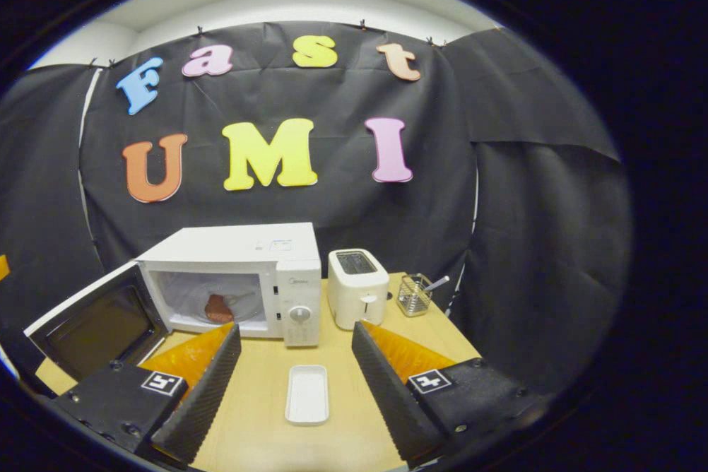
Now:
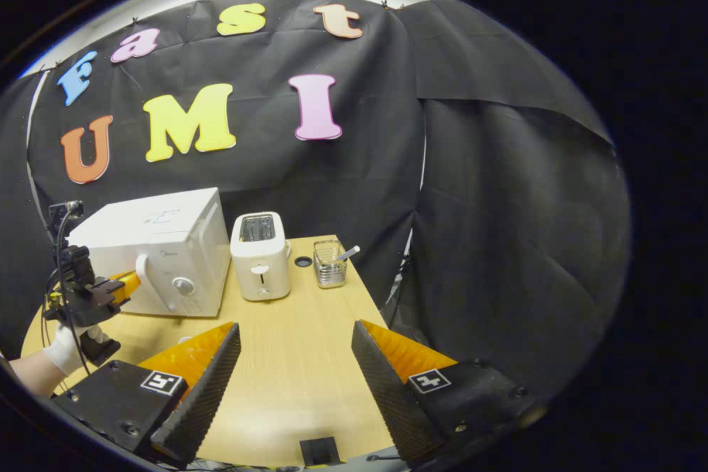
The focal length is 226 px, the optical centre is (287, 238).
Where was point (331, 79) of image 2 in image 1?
[401, 123]
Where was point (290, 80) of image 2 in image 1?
[366, 122]
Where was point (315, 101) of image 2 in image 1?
[389, 145]
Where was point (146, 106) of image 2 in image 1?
[225, 131]
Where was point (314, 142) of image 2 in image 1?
[388, 184]
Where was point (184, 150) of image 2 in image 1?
[266, 182]
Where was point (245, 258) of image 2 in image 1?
[357, 288]
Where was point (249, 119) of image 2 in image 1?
[329, 157]
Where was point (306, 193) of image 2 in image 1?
[379, 231]
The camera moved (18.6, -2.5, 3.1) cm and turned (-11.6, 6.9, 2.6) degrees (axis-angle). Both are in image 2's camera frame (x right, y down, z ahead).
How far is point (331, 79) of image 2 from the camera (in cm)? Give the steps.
In image 1: (401, 123)
Lens distortion: too large to triangulate
Depth by eye ≈ 60.2 cm
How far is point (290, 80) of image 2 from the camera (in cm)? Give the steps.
In image 1: (366, 122)
Lens distortion: too large to triangulate
Depth by eye ≈ 61.0 cm
